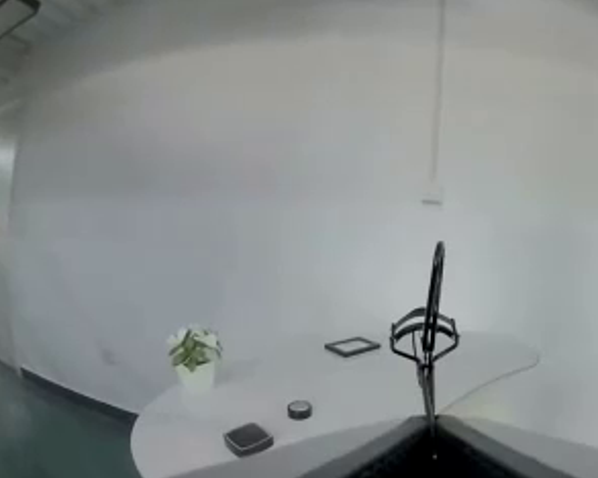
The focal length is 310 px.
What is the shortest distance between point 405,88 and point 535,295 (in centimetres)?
109.3

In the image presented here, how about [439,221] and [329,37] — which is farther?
[329,37]

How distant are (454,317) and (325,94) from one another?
44.88 inches

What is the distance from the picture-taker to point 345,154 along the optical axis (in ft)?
4.353

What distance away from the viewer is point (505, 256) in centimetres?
107.5

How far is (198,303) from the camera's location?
5.054 feet

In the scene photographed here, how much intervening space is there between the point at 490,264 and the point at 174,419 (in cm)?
118.7

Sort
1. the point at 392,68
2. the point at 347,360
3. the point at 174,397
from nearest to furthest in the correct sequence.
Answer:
1. the point at 174,397
2. the point at 347,360
3. the point at 392,68

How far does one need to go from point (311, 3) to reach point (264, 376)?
1669 millimetres

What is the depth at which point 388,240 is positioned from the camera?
124.9cm

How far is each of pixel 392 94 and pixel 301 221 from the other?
26.91 inches

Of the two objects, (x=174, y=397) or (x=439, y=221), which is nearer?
(x=174, y=397)

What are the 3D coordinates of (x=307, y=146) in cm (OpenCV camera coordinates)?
(2.3, -40.5, 138.7)

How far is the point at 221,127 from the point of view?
1537 mm

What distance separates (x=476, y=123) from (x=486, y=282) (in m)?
0.708

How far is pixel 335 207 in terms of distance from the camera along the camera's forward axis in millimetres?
1330

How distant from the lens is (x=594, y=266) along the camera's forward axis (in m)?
0.918

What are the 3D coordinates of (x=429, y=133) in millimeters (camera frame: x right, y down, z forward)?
(523, -466, 1211)

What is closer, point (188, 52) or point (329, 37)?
point (329, 37)

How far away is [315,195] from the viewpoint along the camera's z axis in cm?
136.3

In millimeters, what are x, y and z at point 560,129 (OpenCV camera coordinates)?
(1098, -542, 1005)

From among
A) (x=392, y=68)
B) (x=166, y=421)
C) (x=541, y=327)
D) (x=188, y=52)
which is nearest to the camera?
(x=166, y=421)

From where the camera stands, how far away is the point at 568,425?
909 mm
